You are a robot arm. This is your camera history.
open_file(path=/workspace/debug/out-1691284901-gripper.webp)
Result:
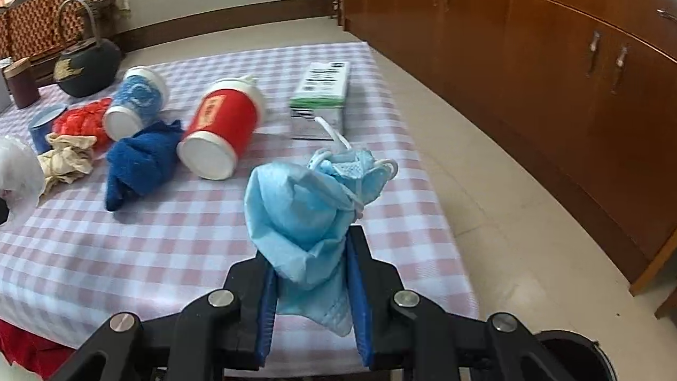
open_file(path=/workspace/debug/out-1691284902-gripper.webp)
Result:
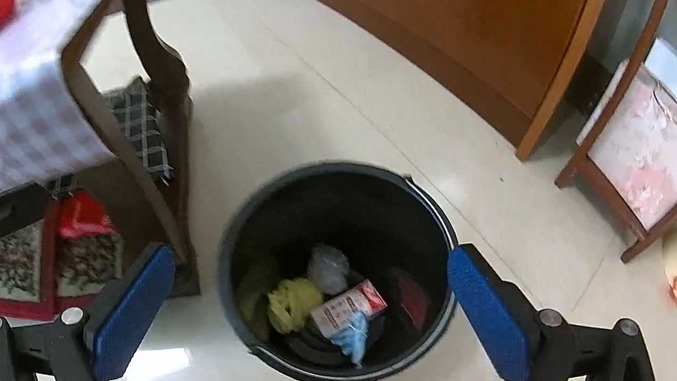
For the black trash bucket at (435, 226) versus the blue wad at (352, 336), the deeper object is the blue wad.
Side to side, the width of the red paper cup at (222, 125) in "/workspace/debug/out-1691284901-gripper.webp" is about 5.8 centimeters.
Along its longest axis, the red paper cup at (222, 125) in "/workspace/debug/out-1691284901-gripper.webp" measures 10.3 centimeters.
